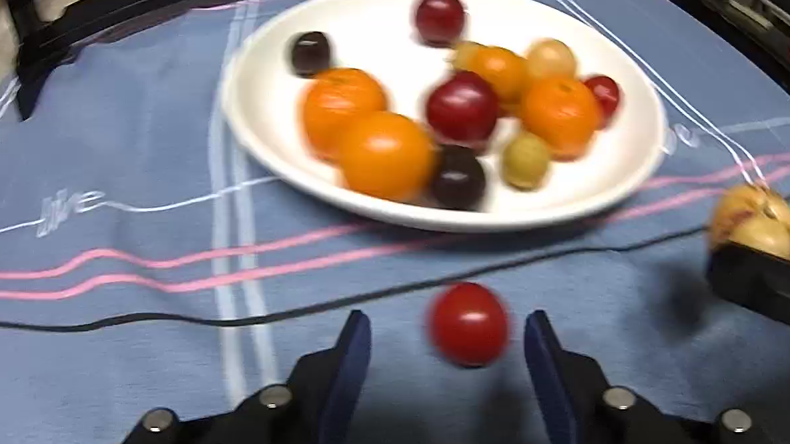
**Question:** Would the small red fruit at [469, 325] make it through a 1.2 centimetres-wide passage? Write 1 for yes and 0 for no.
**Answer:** 0

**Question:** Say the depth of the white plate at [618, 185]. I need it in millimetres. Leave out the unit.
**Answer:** 162

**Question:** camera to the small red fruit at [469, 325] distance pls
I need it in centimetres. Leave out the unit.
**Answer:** 13.1

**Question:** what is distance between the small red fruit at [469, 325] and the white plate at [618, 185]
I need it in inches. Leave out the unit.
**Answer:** 3.4

